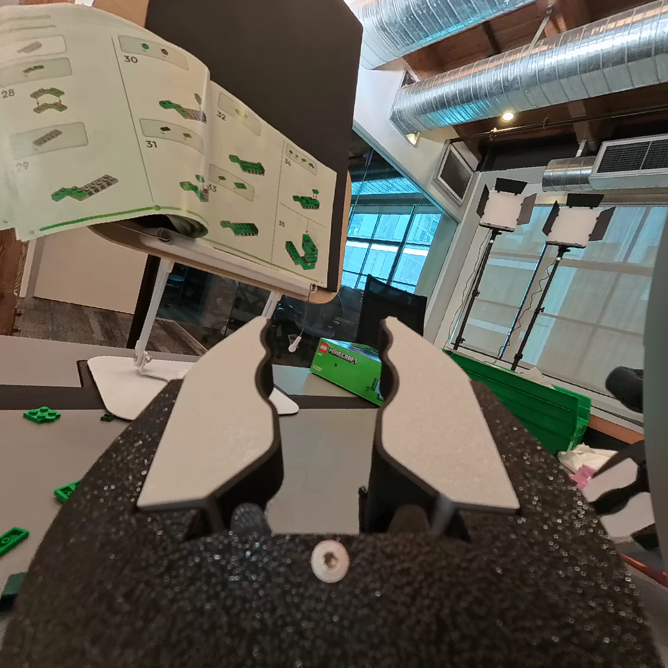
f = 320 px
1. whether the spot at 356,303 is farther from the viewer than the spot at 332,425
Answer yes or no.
yes
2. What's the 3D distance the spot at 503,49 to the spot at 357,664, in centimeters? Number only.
428.3
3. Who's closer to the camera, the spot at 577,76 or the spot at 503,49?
spot at 577,76
